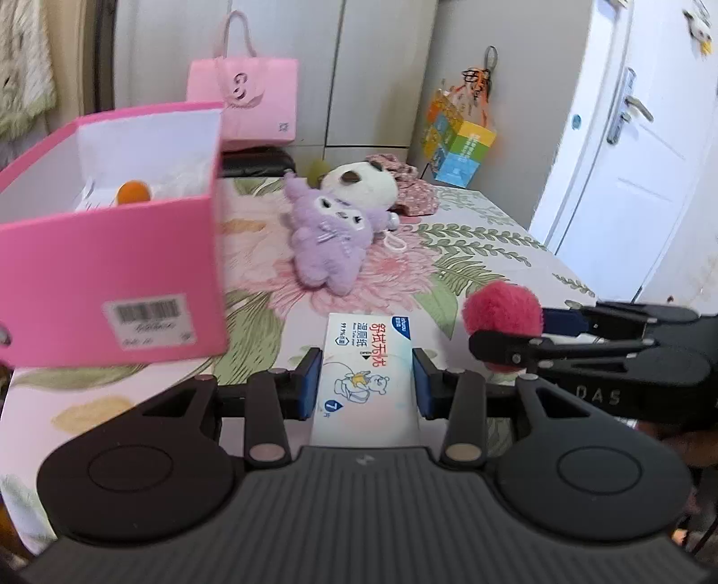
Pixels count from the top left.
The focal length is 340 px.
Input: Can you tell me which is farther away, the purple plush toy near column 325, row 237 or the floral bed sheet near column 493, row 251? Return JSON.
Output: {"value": "floral bed sheet"}
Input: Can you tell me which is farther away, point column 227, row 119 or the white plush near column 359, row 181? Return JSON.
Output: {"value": "point column 227, row 119"}
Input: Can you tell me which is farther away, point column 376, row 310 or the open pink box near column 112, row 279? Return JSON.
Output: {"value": "point column 376, row 310"}
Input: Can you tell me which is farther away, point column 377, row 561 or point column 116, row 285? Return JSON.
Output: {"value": "point column 116, row 285"}
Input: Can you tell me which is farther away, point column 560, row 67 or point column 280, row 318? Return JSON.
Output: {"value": "point column 560, row 67"}
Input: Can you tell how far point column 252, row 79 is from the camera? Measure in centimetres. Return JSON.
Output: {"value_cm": 77.5}
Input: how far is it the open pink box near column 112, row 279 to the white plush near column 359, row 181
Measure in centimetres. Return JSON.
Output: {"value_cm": 24.4}
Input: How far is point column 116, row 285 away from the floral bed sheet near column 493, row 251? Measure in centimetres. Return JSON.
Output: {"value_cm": 36.3}
